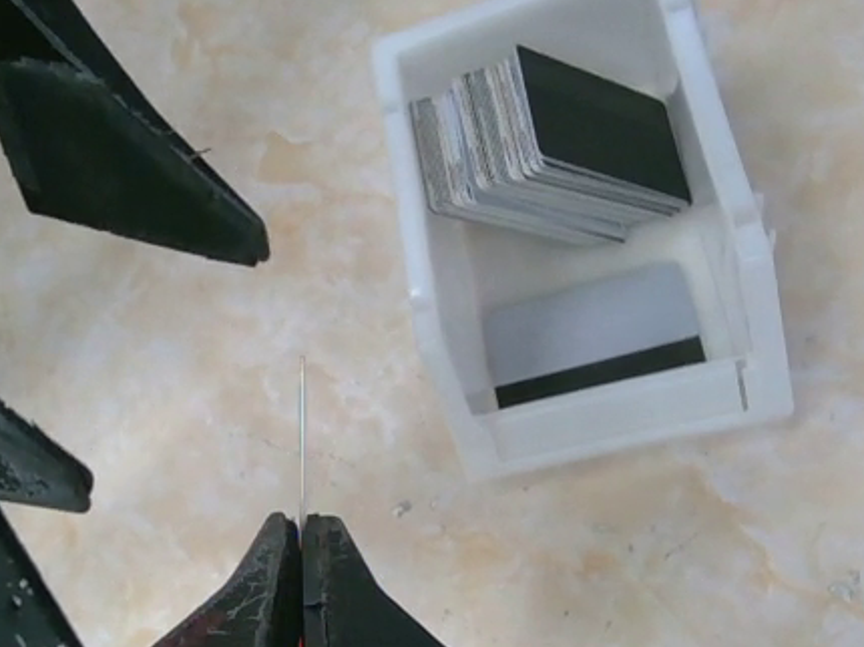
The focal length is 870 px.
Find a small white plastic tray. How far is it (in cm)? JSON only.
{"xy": [605, 19], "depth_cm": 34.3}
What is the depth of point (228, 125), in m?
0.484
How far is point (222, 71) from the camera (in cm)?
49.7
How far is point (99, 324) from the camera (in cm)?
48.2
